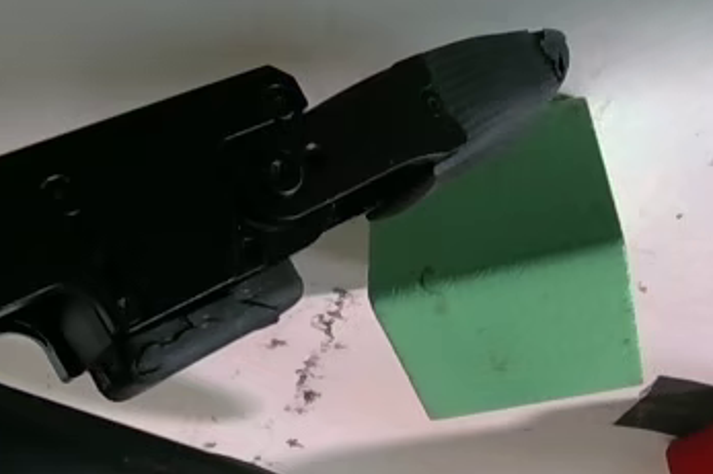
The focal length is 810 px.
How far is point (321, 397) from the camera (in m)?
0.26
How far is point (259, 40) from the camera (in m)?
0.17
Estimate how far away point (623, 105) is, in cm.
17.8
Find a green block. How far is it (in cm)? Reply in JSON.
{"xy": [500, 280], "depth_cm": 14.9}
